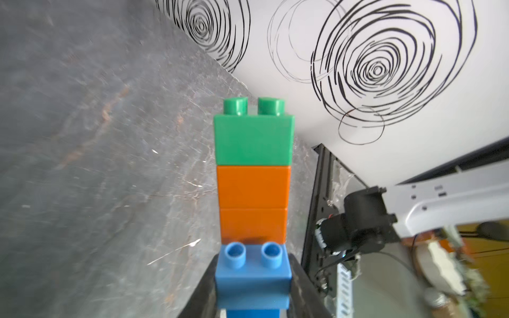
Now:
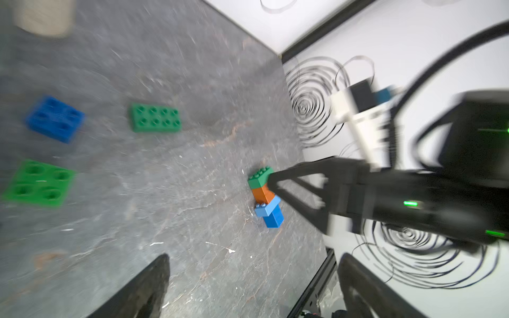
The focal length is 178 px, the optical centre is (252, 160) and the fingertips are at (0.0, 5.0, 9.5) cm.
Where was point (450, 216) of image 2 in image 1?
out of view
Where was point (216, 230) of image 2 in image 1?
[156, 240]
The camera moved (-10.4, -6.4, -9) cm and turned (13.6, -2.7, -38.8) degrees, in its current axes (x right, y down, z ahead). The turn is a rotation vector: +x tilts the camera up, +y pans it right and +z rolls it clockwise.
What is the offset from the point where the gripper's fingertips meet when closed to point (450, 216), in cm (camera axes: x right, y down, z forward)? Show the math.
Same point in image 1: out of view, so can't triangulate
Depth by eye ~ 15.5 cm
Right of the camera ~ 17.3 cm
Down from the camera ~ 4.5 cm
Offset = (right, down, depth) - fingertips = (17.3, 4.5, 15.5) - (0.0, 5.0, 9.5) = (17.3, -0.5, 6.0) cm
If I closed now, would that point be between the fingertips? no
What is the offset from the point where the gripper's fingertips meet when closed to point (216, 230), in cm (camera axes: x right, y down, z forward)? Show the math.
Same point in image 1: (156, 240)
Lens distortion: small
Corrected for the turn = (156, 240) rotated by (-13.6, 2.7, 38.8) degrees = (114, 205)
Parallax in x = 114 - 216 = -102 px
Pixels from centre = 114 - 252 = -138 px
Depth = (focal length * move right - pixels from centre * move ahead) / parallax = (178 * (-10.4) - (-138) * (-9)) / (-102) = (-1851.2 - 1242) / (-102) = -3093.2 / (-102) = 30.3 cm
Right of the camera ~ -6.1 cm
Down from the camera ~ 11.1 cm
Offset = (right, down, depth) - fingertips = (-6.1, 11.1, 30.3) - (0.0, 5.0, 9.5) = (-6.1, 6.1, 20.8) cm
If I closed now, would that point be between the fingertips? no
